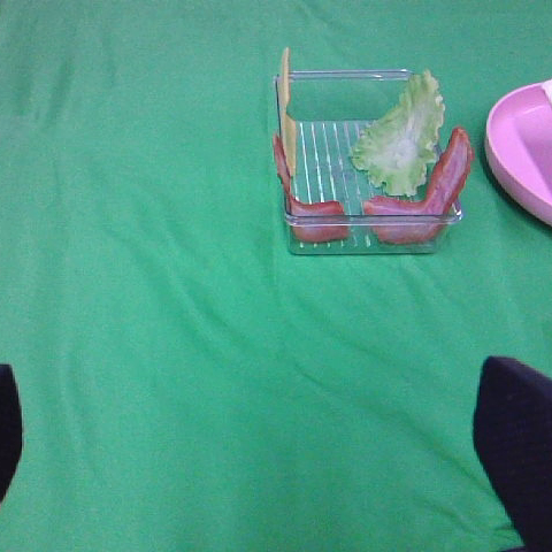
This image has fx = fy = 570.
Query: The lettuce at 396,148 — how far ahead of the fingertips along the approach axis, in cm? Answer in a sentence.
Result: The forward offset of the lettuce at 396,148 from the gripper's fingertips along the approach axis is 41.9 centimetres.
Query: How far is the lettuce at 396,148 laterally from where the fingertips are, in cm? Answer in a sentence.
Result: The lateral offset of the lettuce at 396,148 from the gripper fingertips is 14.3 centimetres right.
